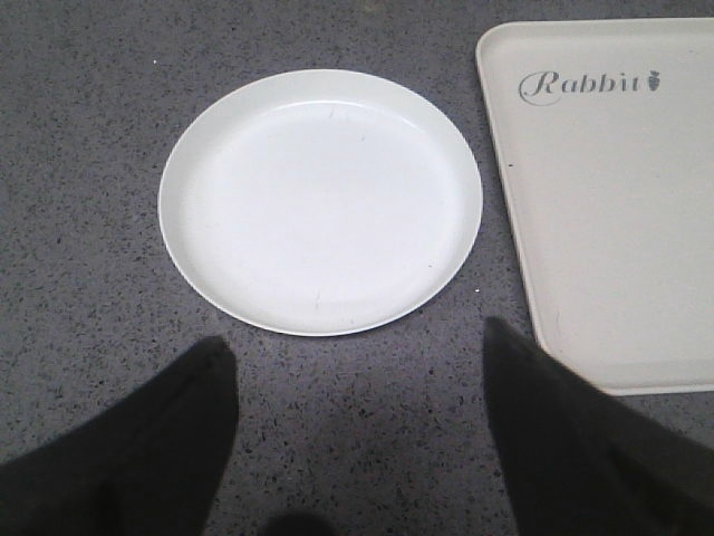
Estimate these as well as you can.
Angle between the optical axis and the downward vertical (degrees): 28
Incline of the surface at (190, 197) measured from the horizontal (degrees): 35
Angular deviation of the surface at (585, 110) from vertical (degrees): 87
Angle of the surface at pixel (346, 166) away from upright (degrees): 88
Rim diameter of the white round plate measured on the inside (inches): 7
